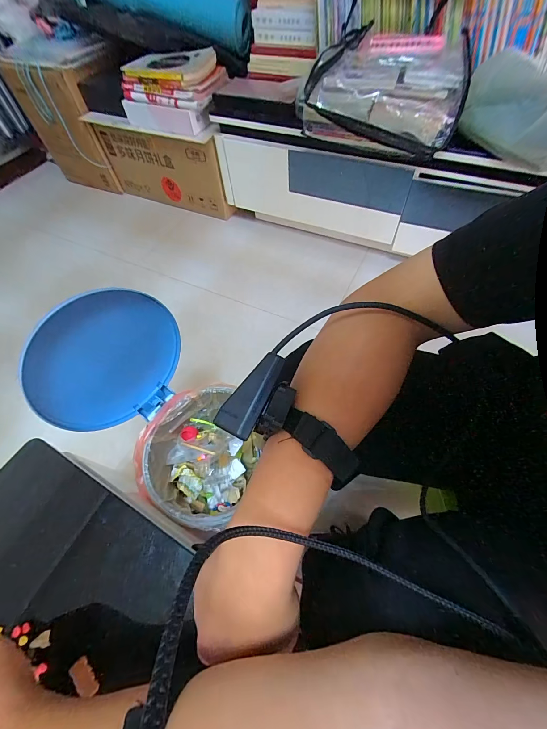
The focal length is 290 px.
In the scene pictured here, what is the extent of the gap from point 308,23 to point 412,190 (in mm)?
575

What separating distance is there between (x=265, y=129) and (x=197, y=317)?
0.595 metres

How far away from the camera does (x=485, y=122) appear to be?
686mm

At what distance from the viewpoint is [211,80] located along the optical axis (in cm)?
90.1

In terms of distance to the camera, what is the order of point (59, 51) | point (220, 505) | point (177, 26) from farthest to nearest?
point (59, 51), point (177, 26), point (220, 505)

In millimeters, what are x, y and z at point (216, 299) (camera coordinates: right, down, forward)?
(-196, -224, 1013)

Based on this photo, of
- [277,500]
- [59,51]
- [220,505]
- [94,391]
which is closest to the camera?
[277,500]

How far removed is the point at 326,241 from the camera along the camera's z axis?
3.702 ft

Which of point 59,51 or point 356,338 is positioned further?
point 59,51

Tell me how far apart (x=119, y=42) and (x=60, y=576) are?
4.734 feet

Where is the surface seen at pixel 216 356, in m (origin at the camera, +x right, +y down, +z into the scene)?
(-0.180, -0.025, 0.923)

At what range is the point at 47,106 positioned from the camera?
116.5 cm

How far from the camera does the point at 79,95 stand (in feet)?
3.557

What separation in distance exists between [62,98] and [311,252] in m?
1.120

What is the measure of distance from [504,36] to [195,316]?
1.122 meters

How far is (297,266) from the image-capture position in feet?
3.590

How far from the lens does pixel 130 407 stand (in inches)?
20.08

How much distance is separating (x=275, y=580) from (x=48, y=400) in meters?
0.378

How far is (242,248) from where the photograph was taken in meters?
1.119

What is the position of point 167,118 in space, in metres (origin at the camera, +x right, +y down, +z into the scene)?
(-0.342, -0.797, 0.944)

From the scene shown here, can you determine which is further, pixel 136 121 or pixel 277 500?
pixel 136 121

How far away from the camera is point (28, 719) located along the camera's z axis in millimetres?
185

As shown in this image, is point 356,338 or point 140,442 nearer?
point 356,338
